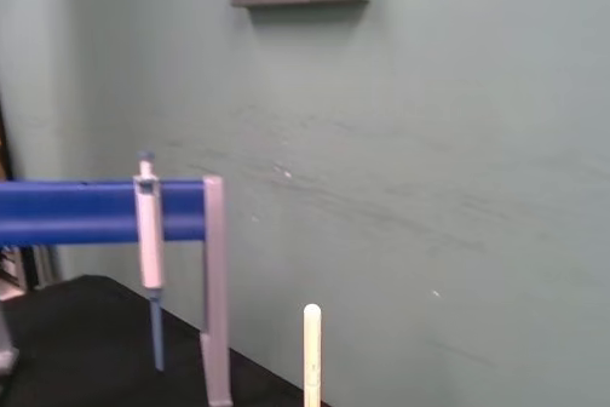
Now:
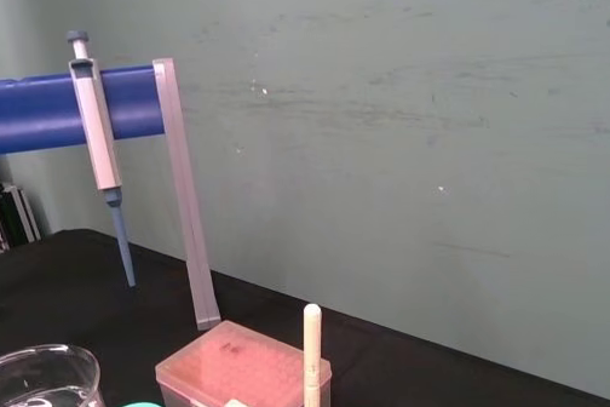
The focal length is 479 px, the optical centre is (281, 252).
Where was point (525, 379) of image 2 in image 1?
out of view
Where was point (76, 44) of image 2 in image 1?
[143, 163]
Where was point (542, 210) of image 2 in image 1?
[524, 330]
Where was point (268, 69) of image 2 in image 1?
[293, 157]
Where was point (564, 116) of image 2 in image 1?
[551, 257]
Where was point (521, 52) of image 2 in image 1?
[519, 196]
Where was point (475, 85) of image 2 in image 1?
[477, 214]
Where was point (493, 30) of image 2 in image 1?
[498, 173]
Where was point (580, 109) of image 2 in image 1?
[564, 254]
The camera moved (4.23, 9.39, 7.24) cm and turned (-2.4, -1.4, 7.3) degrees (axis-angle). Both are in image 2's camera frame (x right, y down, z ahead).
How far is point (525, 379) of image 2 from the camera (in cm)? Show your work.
Match in image 1: out of view, so can't triangulate
Depth ≈ 40.6 cm
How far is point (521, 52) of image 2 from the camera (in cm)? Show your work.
Match in image 1: (519, 196)
Lens distortion: small
Corrected for the turn = (519, 196) rotated by (2.4, 1.4, -7.3) degrees = (525, 144)
Disparity in y = 144 - 52 = 92 px
Pixels from centre = 144 - 252 = -108 px
Depth = (focal length × move down - pixels from centre × move ahead) / disparity = (479 × 9.39 - (-108) × 7.24) / 92 = (4497.81 - (-781.92)) / 92 = 5279.73 / 92 = 57.4 cm
